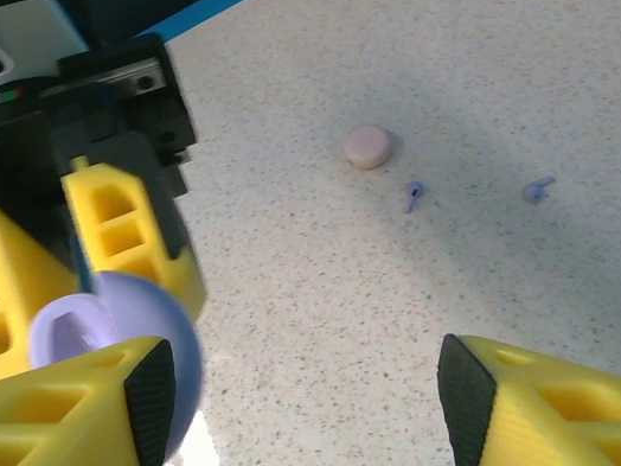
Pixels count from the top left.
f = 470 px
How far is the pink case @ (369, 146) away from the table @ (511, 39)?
22.1 centimeters

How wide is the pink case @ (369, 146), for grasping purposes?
4.8 centimeters

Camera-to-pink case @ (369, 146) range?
47.3 centimeters

